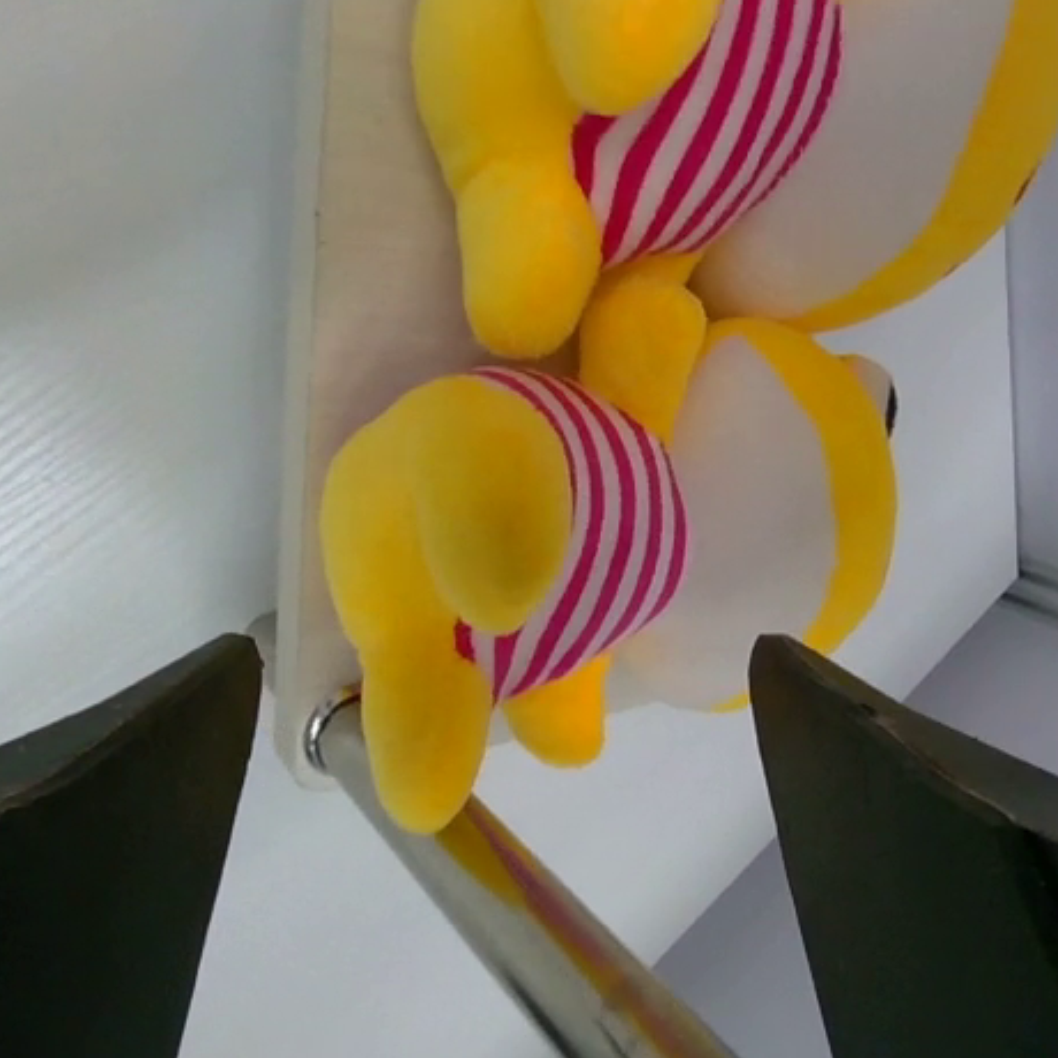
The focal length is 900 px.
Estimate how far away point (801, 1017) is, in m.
0.525
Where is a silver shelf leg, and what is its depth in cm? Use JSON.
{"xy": [504, 934], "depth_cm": 18.7}
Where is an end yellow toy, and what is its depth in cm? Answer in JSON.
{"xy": [550, 555], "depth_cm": 19.2}
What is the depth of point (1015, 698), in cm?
63.4
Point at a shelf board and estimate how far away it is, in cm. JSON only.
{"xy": [343, 244], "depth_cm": 21.9}
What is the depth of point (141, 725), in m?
0.102
